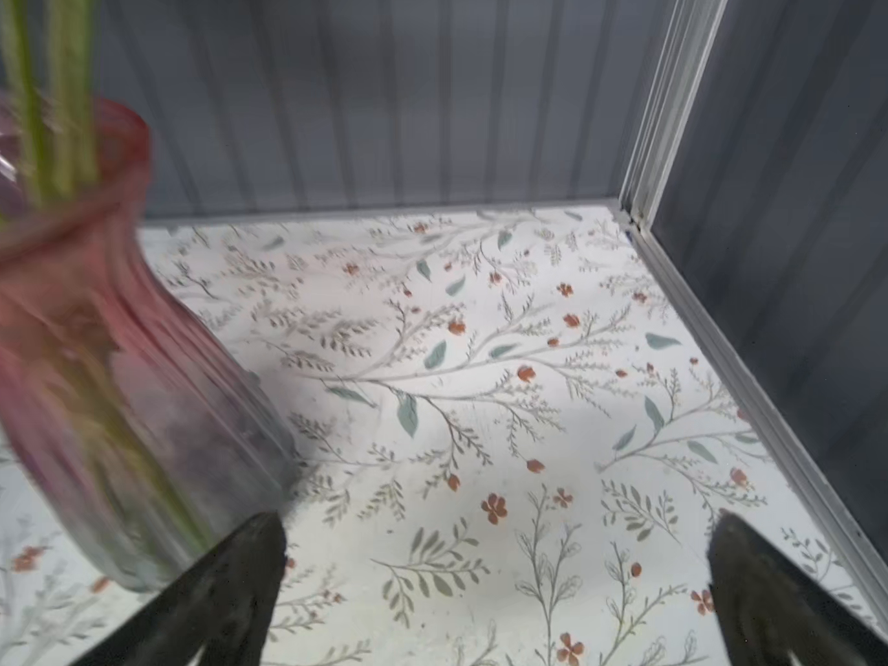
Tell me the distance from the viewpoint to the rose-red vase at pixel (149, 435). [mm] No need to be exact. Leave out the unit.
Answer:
175
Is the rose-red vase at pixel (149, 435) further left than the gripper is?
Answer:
yes
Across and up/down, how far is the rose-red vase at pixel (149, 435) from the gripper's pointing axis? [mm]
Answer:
137 to the left, 40 down
